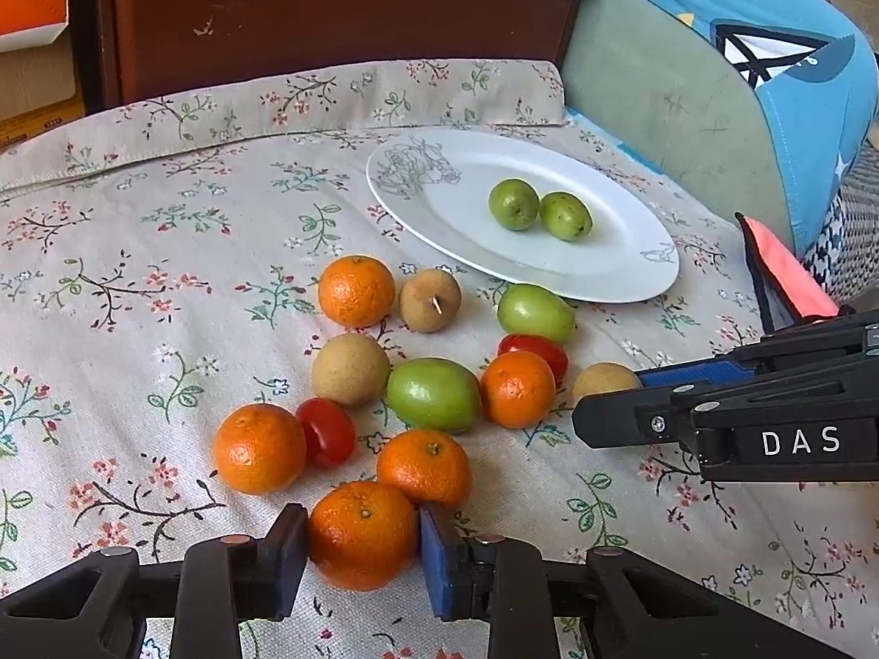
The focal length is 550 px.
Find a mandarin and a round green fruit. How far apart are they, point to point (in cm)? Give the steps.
Mandarin: at (258, 447), depth ≈ 16.7 cm
Round green fruit: at (429, 391), depth ≈ 19.4 cm
Difference across the image ≈ 5.9 cm
Depth difference = 19.4 - 16.7 = 2.7 cm
Total distance = sqrt(difference across the image^2 + depth difference^2) = sqrt(5.9^2 + 2.7^2) = 6.5 cm
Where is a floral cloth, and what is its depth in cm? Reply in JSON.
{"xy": [115, 281], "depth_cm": 24.8}
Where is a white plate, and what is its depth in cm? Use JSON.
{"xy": [433, 179], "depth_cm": 33.6}
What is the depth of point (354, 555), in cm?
13.7
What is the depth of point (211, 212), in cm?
28.8
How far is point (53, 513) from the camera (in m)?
0.17
